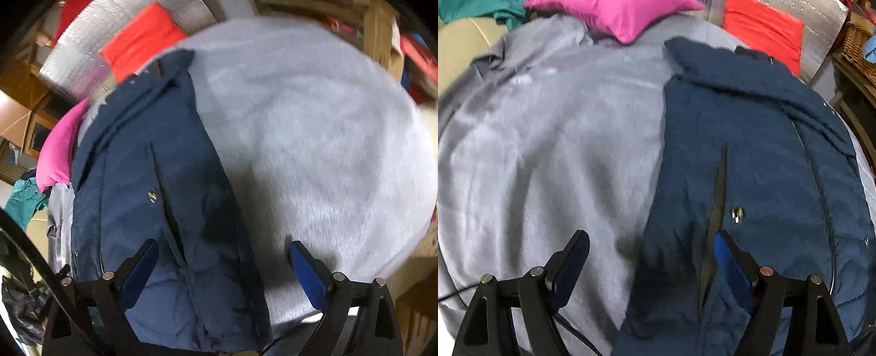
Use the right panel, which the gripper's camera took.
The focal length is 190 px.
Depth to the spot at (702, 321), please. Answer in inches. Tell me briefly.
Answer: Close to 4.2 inches.
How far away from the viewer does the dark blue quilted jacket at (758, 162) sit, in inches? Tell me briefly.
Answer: I'd say 7.6 inches.
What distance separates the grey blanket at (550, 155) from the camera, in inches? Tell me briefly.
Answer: Somewhere near 7.0 inches.
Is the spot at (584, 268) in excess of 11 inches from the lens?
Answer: Nope
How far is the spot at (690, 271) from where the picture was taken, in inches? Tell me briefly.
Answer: 4.9 inches or so.
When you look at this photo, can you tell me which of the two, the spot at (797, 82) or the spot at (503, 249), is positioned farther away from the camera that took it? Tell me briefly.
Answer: Farther: the spot at (797, 82)
